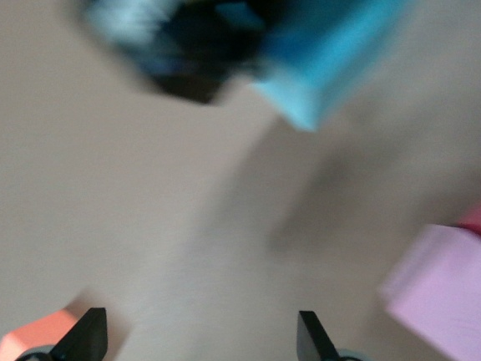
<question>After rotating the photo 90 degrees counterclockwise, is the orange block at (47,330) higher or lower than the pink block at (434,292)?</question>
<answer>lower</answer>
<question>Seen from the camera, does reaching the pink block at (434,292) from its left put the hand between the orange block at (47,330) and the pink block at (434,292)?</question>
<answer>yes</answer>
